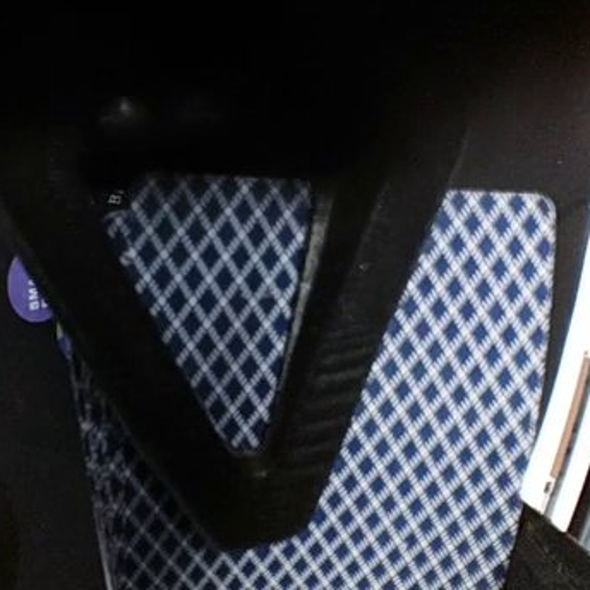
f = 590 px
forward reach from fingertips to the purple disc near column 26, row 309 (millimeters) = 205
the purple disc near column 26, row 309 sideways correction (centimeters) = 12.2 to the left
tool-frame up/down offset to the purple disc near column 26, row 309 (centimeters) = 9.3 down
